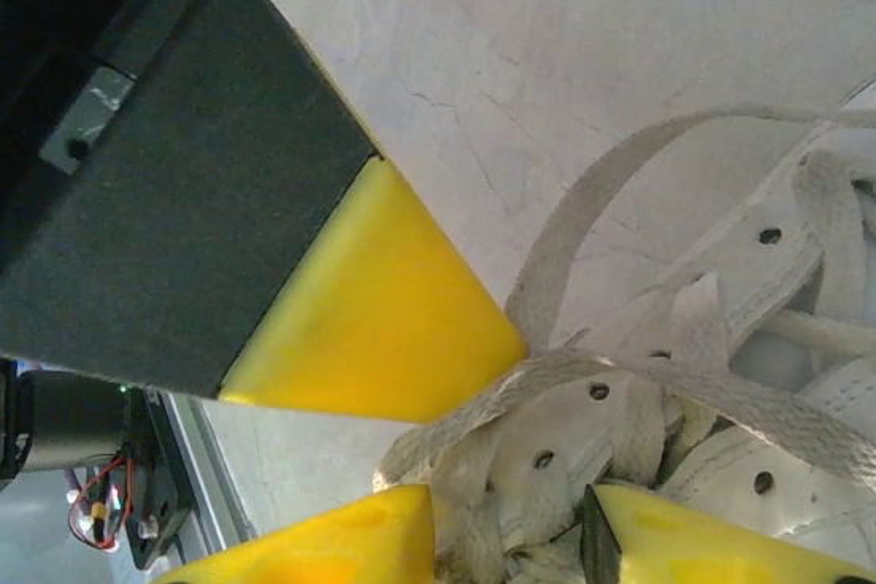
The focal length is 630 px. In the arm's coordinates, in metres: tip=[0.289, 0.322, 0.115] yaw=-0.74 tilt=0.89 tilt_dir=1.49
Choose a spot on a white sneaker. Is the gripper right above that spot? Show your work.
White sneaker: pixel (833, 321)
Going straight down, the gripper lands at: (531, 513)
Error right in the picture ≈ 0.041 m
Error up in the picture ≈ 0.029 m
Picture right, in the arm's axes = (cos(yaw), sin(yaw)) = (cos(-0.74), sin(-0.74)) = (0.738, -0.674)
Picture up, in the arm's axes = (-sin(yaw), cos(yaw)) = (0.674, 0.738)
Move = error right × picture right + error up × picture up = 0.041 × (0.738, -0.674) + 0.029 × (0.674, 0.738) = (0.050, -0.006) m
New position = tip + move = (0.289, 0.322) + (0.050, -0.006) = (0.339, 0.316) m
Distance to move = √(0.050² + (-0.006)²) = 0.050 m
Lined up (within 0.02 m)? 0.050 ≥ 0.02, so no
